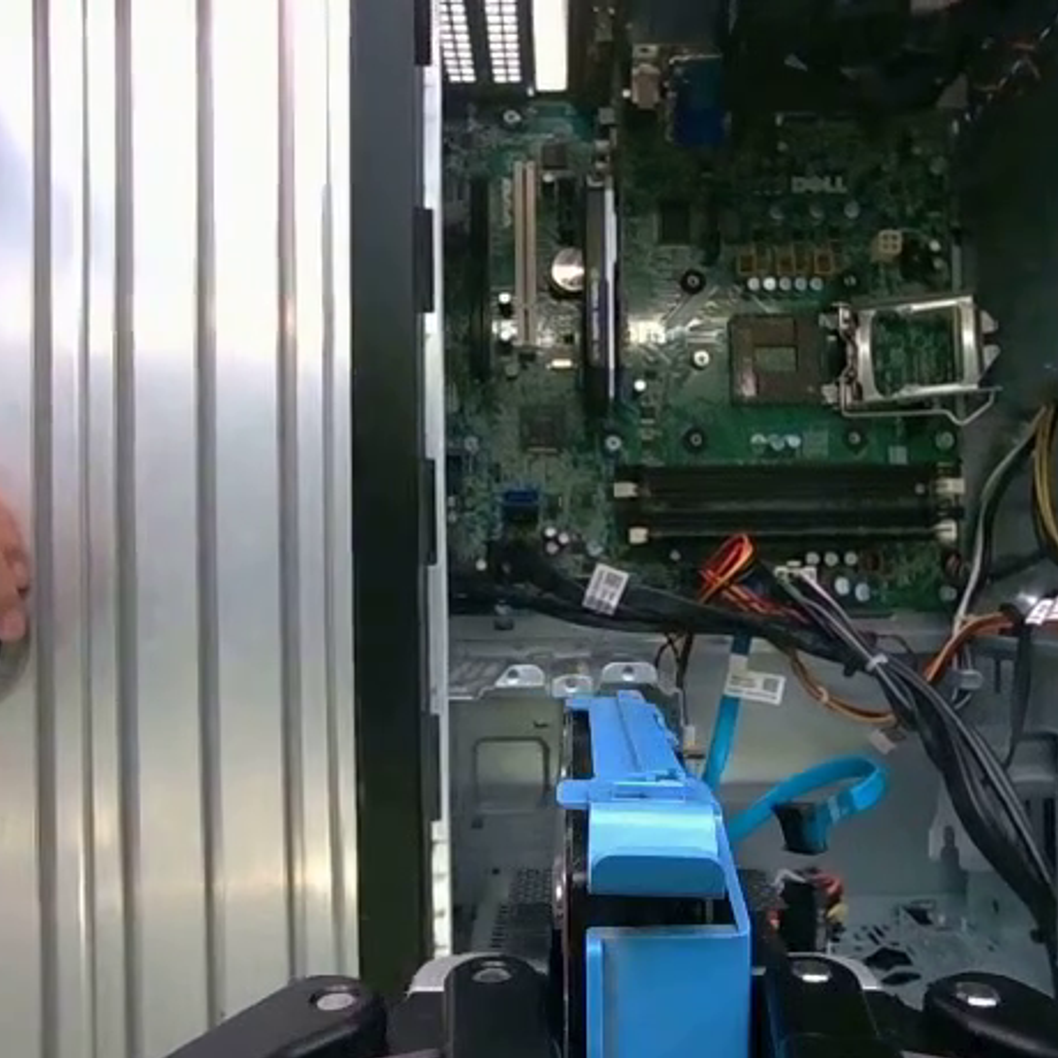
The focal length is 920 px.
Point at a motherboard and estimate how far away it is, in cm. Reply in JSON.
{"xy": [711, 332], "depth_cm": 43.4}
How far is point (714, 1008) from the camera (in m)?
0.109
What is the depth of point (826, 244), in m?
0.436
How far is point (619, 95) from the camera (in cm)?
42.6
